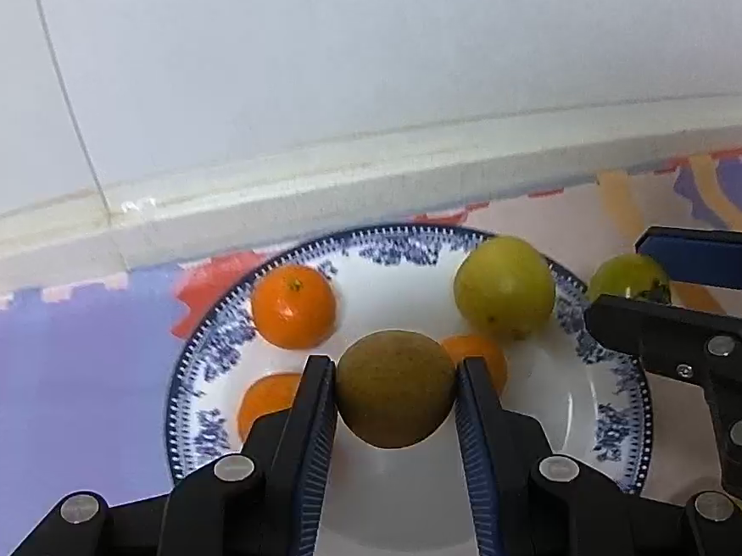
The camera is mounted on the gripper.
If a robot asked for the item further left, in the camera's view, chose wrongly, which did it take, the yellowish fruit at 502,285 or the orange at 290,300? the yellowish fruit
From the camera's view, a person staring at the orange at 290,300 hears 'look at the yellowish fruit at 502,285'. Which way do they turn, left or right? right
